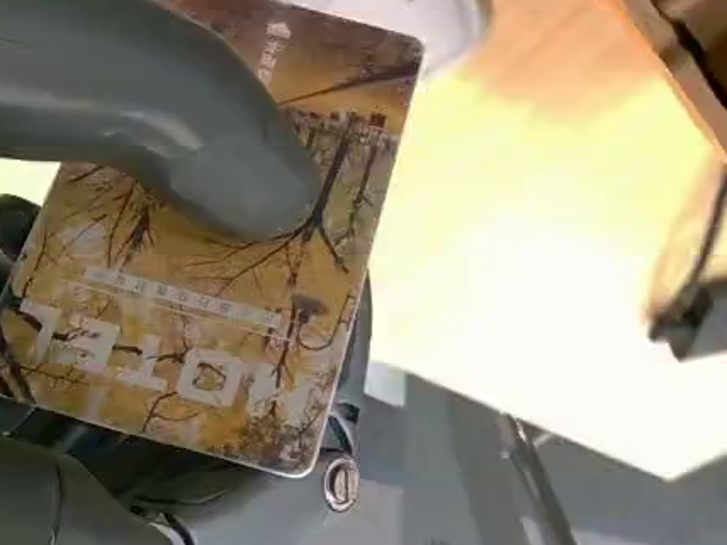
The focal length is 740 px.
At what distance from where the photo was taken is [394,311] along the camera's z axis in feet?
1.066

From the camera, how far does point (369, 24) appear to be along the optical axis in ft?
0.630

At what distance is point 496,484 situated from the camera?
156.2 cm

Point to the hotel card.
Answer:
(202, 265)

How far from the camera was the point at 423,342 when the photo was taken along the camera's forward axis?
0.350 meters

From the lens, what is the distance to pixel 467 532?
140.1cm
